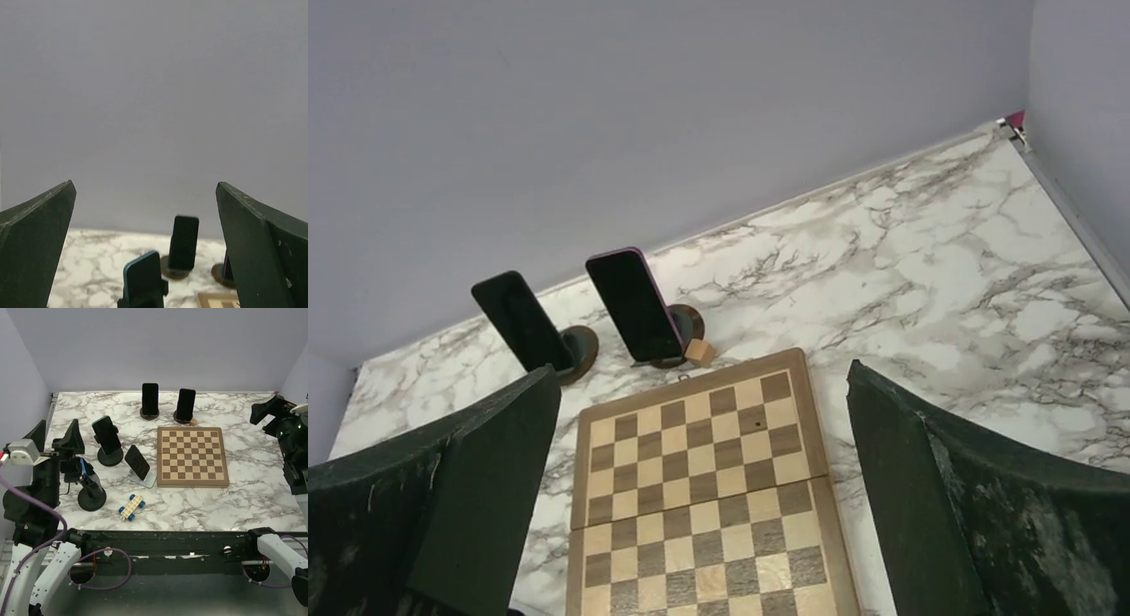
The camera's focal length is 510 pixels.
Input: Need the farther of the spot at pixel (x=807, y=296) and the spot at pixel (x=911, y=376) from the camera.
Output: spot at pixel (x=807, y=296)
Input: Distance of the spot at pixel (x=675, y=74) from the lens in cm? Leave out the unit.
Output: 56
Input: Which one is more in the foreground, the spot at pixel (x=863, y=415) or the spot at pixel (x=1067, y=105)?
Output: spot at pixel (x=863, y=415)
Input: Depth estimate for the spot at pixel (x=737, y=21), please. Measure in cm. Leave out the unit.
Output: 52
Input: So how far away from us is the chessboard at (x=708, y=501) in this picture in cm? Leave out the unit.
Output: 51
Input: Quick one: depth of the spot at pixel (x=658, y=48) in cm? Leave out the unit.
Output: 53
